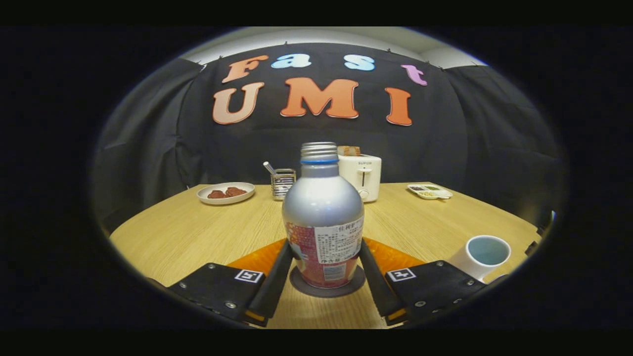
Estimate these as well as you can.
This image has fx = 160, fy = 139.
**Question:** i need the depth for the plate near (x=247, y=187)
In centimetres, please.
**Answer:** 58.7

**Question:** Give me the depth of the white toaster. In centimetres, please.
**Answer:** 44.6

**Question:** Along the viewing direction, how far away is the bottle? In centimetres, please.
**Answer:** 10.3

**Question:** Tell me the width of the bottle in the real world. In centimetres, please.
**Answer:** 5.9

